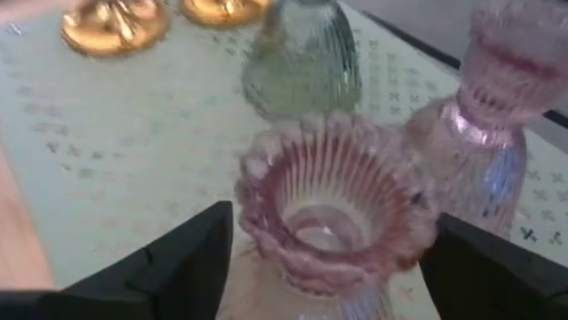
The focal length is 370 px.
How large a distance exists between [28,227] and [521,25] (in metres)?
0.375

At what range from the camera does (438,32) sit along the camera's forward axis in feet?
6.622

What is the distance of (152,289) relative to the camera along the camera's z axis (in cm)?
6.1

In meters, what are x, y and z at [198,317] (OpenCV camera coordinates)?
(-0.018, 0.033, 0.079)

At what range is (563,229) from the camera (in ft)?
0.559

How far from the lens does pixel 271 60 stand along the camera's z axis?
19.3 centimetres

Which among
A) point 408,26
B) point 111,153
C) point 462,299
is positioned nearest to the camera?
point 462,299

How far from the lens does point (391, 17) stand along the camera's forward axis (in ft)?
6.834

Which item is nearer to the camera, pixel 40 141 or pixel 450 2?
pixel 40 141

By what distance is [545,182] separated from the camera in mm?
188

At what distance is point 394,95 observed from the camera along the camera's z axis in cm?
21.5

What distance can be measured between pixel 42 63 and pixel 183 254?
0.205 m

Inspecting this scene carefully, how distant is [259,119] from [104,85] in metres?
0.091

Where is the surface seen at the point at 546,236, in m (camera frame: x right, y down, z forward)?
(0.119, 0.035, 0.167)

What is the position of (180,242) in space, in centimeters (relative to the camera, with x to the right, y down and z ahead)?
(-2.2, 1.7, 7.9)

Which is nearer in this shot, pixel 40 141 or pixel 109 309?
pixel 109 309

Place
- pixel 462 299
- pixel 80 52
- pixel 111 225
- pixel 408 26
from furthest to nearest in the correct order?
pixel 408 26 → pixel 80 52 → pixel 111 225 → pixel 462 299

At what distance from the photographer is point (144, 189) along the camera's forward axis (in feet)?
0.559

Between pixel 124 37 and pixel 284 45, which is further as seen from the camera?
pixel 124 37

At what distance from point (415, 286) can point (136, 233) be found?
11.5 cm

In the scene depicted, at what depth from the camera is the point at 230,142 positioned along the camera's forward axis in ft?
0.622

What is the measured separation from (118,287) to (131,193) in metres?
0.116

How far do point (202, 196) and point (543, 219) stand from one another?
16.0 cm
